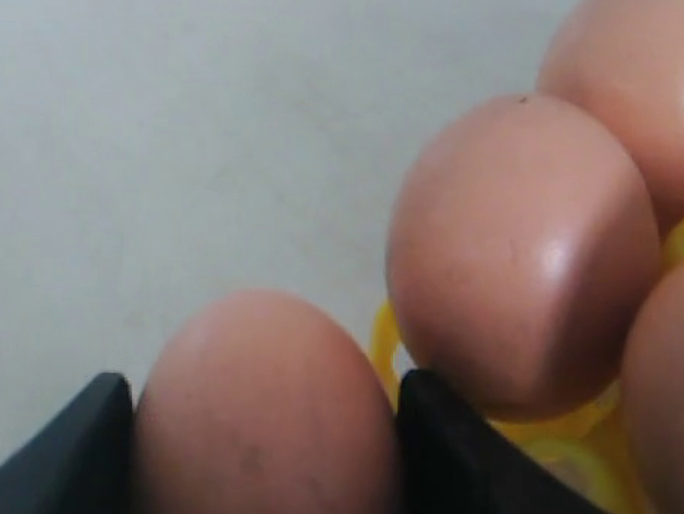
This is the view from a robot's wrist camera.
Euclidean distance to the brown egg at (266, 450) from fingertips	0.03 m
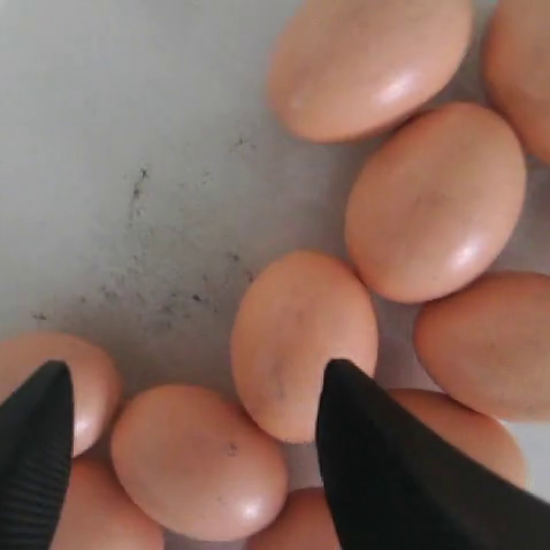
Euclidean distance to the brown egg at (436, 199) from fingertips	0.08 m
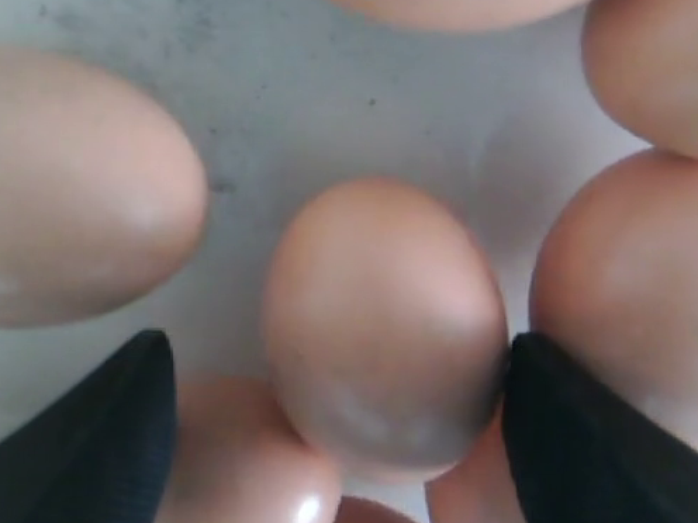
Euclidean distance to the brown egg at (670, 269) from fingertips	0.05 m
